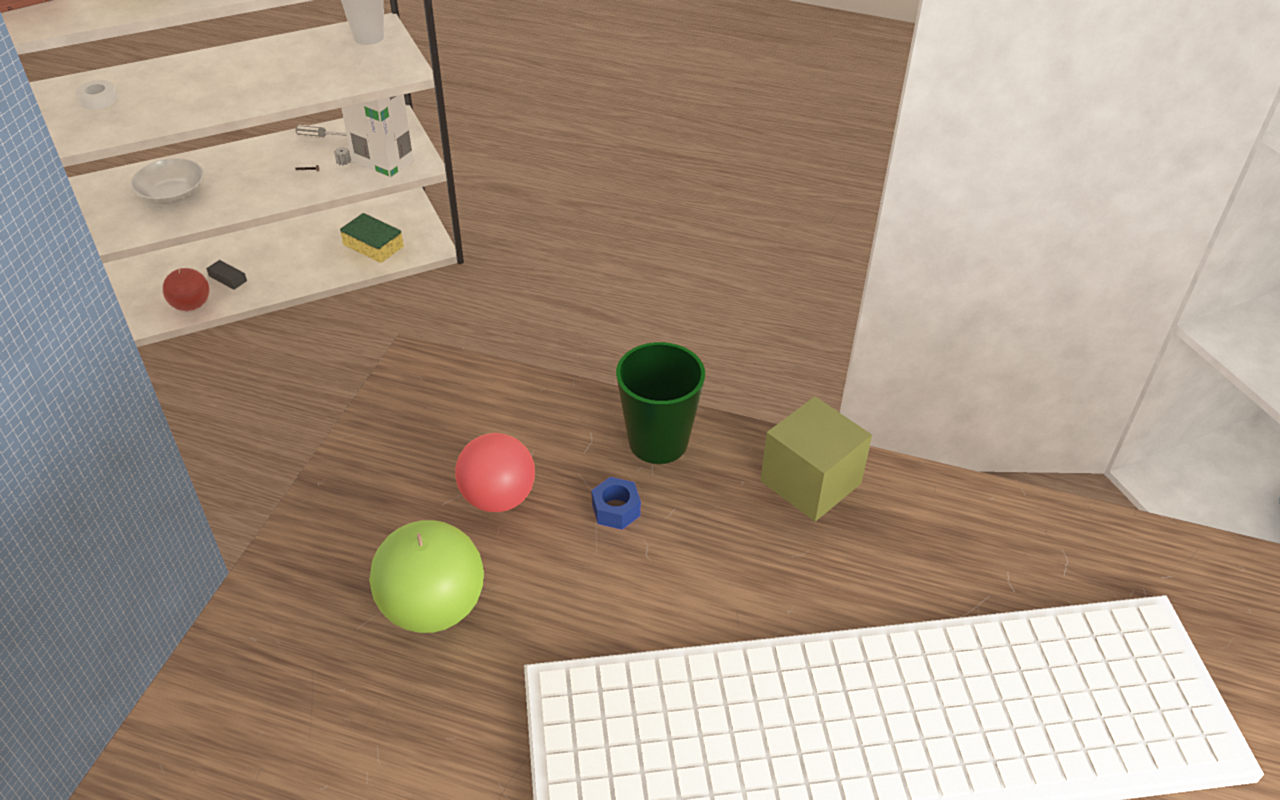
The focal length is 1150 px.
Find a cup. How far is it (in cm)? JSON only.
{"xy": [659, 381], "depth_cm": 87.7}
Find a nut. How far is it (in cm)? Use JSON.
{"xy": [618, 513], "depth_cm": 81.7}
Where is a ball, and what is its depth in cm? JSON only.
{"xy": [495, 472], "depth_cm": 80.0}
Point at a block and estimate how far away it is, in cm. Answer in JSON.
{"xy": [815, 458], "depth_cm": 80.7}
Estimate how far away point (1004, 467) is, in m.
1.85
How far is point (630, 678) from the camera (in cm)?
72.7
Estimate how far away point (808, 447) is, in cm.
81.5
